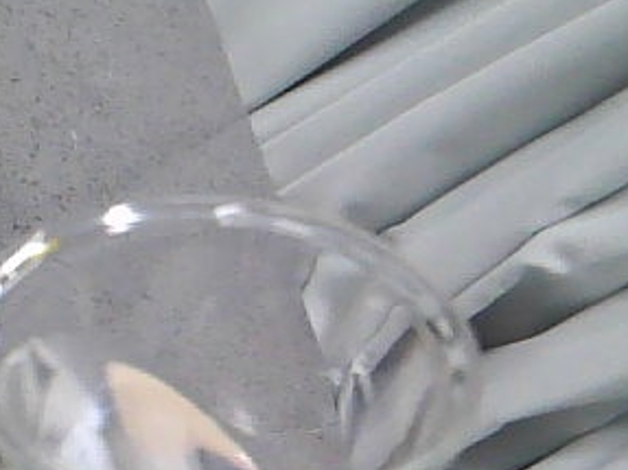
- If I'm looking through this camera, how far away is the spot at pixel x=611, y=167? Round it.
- around 22 in
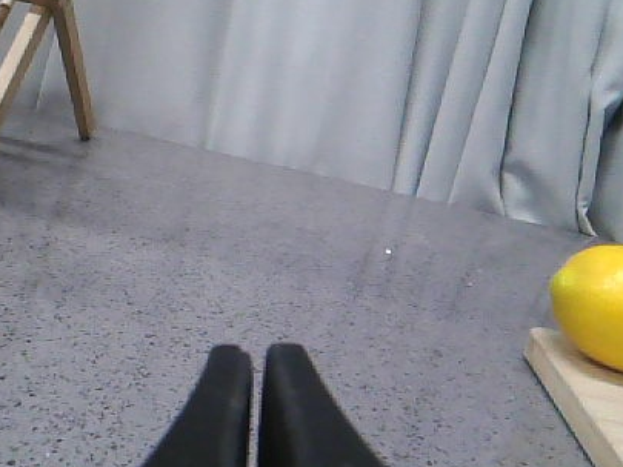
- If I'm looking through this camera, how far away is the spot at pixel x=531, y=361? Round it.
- around 18 in
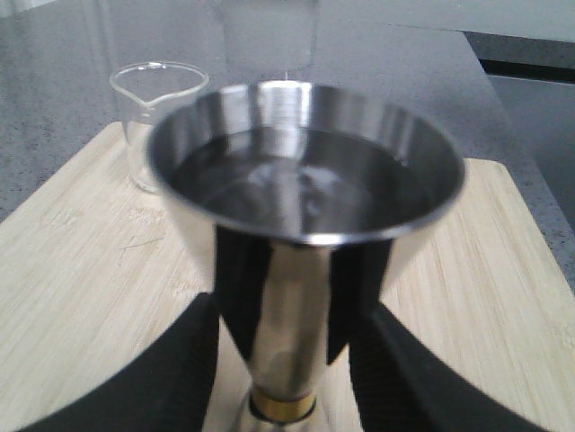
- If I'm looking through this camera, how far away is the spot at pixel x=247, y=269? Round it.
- around 3 in
